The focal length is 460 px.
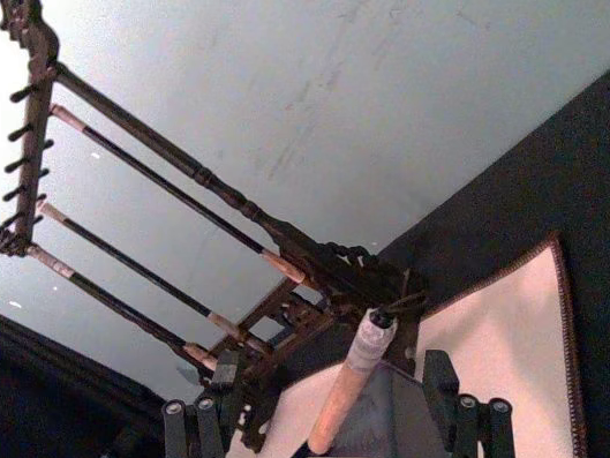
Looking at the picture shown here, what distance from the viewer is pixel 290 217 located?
1.845 feet

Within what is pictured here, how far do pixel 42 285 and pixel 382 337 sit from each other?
909mm

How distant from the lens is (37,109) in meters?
0.335

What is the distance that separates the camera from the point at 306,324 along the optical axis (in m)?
0.406

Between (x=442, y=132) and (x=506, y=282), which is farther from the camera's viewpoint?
(x=442, y=132)

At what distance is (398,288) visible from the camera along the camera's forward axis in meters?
0.374

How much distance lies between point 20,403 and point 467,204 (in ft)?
3.469

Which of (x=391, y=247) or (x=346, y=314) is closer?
(x=346, y=314)

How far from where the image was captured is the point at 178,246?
67.6 centimetres

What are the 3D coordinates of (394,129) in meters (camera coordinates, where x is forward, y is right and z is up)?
(0.435, 0.087, 0.096)

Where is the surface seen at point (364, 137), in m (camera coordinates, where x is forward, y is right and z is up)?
(0.453, 0.060, 0.091)

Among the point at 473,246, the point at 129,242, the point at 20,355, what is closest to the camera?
the point at 473,246

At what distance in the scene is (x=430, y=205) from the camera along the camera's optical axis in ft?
1.584

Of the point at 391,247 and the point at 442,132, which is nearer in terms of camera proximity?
the point at 442,132

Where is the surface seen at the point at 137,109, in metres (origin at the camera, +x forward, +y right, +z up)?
(0.518, -0.191, 0.137)

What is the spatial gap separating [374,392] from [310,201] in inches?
11.98

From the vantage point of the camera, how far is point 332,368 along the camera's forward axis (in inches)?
18.06

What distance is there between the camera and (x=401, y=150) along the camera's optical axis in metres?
0.448

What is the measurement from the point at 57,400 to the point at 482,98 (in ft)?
3.586

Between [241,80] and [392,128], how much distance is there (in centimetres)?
15.7

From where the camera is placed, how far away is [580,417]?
19.1 cm

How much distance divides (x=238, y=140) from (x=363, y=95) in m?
0.156

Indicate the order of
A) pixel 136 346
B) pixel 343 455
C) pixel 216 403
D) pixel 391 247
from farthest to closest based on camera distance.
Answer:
pixel 136 346
pixel 391 247
pixel 343 455
pixel 216 403
